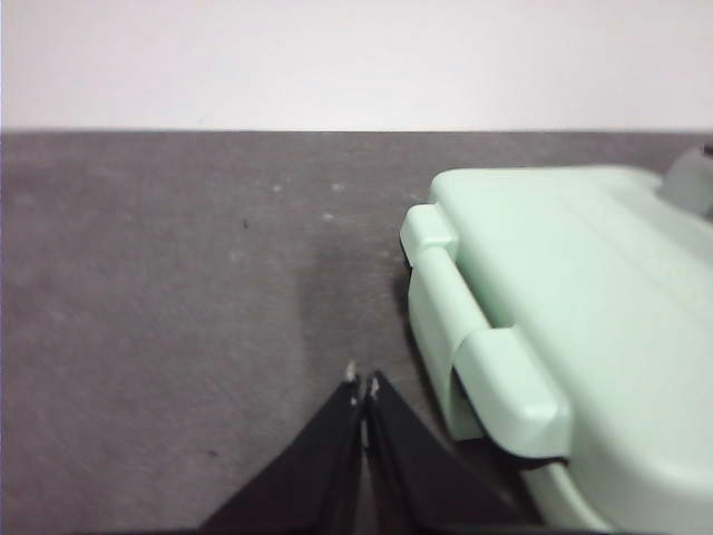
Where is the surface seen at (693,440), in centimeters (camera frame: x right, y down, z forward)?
(10.0, 5.3, 15.4)

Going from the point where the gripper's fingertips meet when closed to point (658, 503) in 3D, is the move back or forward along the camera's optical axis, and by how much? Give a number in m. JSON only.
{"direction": "forward", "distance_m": 0.026}

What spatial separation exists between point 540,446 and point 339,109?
58.7 cm

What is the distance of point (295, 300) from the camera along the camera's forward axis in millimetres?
358

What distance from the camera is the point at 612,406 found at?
16.7 cm

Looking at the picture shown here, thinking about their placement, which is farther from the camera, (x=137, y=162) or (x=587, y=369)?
(x=137, y=162)

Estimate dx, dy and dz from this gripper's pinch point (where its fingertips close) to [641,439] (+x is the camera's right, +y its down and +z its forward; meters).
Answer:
(0.084, 0.023, 0.033)

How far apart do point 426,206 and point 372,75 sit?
16.39 inches

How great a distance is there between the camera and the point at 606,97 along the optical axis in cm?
73.9

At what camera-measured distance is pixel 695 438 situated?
0.509ft

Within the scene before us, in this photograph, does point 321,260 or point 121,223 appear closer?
point 321,260

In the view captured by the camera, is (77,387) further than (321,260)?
No

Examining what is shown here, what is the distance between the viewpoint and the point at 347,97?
26.73 inches

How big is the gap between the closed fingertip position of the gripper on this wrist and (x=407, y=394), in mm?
169

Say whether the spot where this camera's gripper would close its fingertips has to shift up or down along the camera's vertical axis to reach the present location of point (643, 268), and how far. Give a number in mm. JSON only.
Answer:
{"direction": "up", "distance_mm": 30}

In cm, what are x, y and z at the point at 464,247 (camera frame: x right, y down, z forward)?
(5.3, -1.1, 27.3)

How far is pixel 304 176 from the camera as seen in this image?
0.55m

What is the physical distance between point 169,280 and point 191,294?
0.03 meters

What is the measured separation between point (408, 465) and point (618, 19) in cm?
77.5

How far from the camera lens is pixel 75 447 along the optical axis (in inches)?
9.80

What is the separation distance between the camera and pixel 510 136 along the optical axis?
0.71 metres

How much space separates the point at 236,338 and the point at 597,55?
0.65 metres

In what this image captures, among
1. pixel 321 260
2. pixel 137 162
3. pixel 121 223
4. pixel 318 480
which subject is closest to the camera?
pixel 318 480

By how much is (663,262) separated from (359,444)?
0.682ft

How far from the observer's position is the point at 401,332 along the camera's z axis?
0.33 m

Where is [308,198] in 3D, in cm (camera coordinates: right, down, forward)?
(-5.7, -6.9, 50.6)

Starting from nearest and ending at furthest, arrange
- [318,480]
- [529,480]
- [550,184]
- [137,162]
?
[318,480] → [529,480] → [550,184] → [137,162]
